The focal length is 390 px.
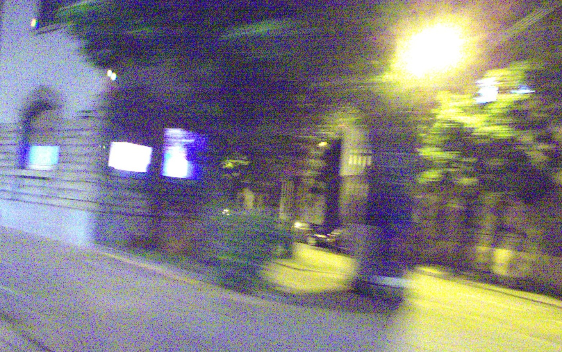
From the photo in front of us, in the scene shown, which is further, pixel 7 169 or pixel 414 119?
pixel 7 169

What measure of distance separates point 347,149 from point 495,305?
786 inches

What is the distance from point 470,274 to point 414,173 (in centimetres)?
1076

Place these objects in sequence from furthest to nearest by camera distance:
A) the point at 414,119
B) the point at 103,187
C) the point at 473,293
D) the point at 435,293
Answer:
1. the point at 473,293
2. the point at 435,293
3. the point at 103,187
4. the point at 414,119

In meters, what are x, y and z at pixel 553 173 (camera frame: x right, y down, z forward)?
(10.21, -0.03, 15.61)

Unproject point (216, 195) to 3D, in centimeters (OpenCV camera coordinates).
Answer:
(-121, 35, 706)

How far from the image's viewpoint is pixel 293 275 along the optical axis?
9949mm

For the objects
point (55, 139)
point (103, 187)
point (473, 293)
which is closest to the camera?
point (103, 187)

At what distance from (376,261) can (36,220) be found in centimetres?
799

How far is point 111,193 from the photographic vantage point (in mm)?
8367

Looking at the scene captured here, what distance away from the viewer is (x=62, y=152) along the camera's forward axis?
28.7ft

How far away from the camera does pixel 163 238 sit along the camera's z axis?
9.18 m

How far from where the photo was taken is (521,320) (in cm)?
924

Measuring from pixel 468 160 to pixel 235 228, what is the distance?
44.3 ft

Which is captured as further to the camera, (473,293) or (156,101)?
(473,293)

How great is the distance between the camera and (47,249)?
7.36m

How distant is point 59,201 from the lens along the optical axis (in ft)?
28.3

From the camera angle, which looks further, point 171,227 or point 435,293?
point 435,293

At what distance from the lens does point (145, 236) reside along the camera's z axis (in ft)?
29.1

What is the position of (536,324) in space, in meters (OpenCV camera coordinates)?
(5.77, 3.25, 9.11)

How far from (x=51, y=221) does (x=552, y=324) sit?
1206 cm

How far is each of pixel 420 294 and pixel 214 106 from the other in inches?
319

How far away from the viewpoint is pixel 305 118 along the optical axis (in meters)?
7.81
